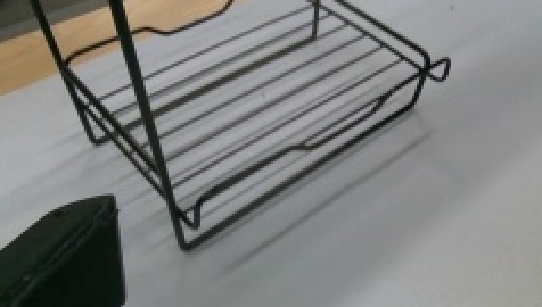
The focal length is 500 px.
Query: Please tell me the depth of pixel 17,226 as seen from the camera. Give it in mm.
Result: Roughly 281 millimetres from the viewpoint.
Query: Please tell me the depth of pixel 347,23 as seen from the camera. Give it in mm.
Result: Roughly 416 millimetres from the viewpoint.
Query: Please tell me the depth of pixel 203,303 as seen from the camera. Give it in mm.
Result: Roughly 250 millimetres from the viewpoint.
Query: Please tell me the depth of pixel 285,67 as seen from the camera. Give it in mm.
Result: Roughly 389 millimetres from the viewpoint.
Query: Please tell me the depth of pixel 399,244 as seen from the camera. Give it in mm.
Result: Roughly 276 millimetres from the viewpoint.
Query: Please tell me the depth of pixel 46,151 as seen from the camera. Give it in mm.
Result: Roughly 321 millimetres from the viewpoint.
